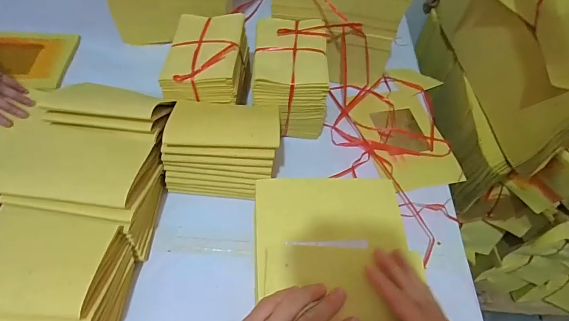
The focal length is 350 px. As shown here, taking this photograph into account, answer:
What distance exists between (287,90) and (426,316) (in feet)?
1.19

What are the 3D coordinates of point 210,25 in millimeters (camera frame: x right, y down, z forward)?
(-127, -232, 610)

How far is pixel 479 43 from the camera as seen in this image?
69.7 cm

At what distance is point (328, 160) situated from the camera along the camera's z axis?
0.63 meters

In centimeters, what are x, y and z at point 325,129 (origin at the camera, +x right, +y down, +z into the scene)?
(7.7, -5.8, 66.3)

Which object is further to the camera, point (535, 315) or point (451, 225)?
point (535, 315)

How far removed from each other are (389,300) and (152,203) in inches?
13.75

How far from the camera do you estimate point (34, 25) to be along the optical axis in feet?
2.65

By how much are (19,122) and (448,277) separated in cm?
71.5

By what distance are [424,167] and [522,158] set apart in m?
0.15

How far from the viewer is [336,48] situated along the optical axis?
0.67m

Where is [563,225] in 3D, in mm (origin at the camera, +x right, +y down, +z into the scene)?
(646, 149, 820)

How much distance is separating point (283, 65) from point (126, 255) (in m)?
0.35

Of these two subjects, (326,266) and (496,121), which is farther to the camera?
(496,121)

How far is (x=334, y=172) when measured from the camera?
0.62 meters

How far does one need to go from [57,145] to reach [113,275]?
21.6 cm

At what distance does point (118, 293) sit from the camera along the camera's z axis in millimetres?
442

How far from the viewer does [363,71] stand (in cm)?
70.1

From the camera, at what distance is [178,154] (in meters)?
0.51

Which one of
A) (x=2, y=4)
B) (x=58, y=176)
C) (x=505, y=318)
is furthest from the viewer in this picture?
(x=505, y=318)

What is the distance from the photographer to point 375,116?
0.70m

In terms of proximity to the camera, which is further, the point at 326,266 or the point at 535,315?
the point at 535,315

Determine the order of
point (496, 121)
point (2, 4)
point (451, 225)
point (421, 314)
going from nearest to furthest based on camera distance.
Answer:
1. point (421, 314)
2. point (451, 225)
3. point (496, 121)
4. point (2, 4)
